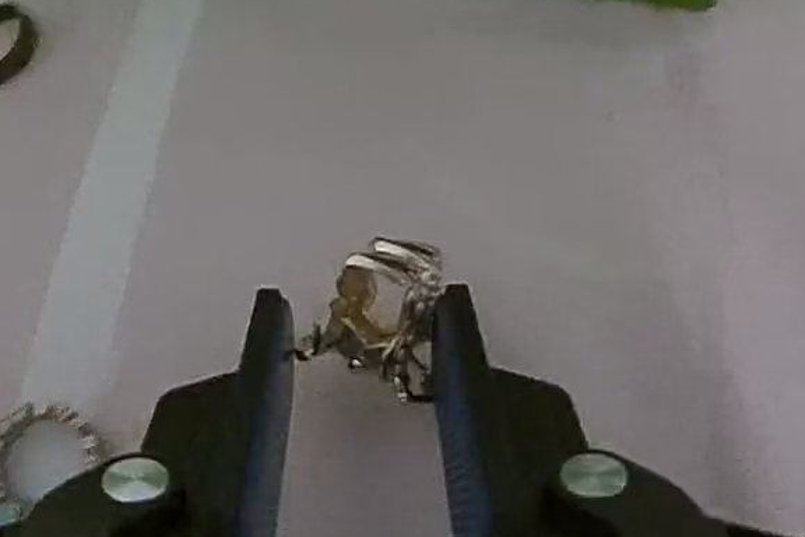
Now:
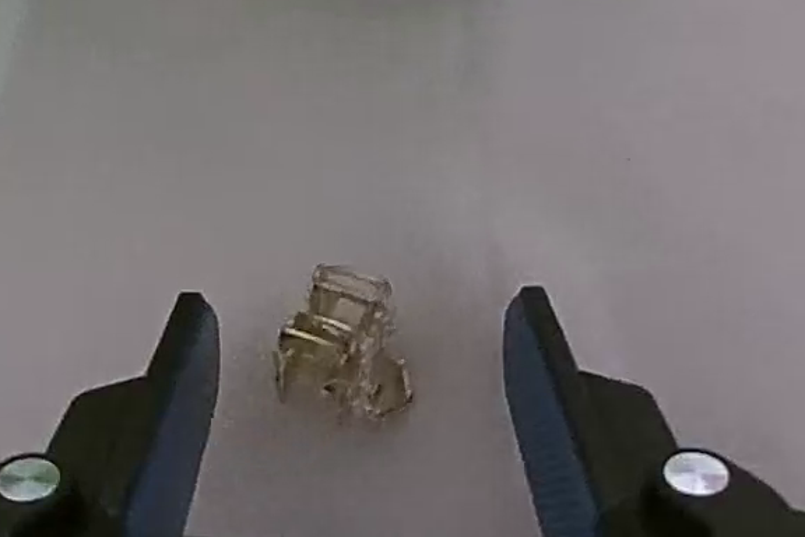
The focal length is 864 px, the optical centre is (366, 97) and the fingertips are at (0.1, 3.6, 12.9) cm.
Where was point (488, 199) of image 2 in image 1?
[703, 232]
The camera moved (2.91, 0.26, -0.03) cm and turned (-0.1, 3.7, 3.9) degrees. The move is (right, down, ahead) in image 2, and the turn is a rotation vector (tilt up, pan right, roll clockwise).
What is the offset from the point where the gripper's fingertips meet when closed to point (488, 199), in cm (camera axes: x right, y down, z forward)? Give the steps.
Same point in image 1: (703, 232)
Lens distortion: too large to triangulate
Depth by eye ≈ 14.5 cm
Right of the camera = (x - centre x) * depth / focal length = (488 - 366) * 14.5 / 864 = 2.0 cm
Down from the camera = (y - centre y) * depth / focal length = (199 - 97) * 14.5 / 864 = 1.7 cm
From the fingertips = (right, down, depth) - fingertips = (2.0, 1.7, 14.5) - (0.1, 3.6, 12.9) = (1.9, -1.9, 1.6) cm
Between the fingers? no
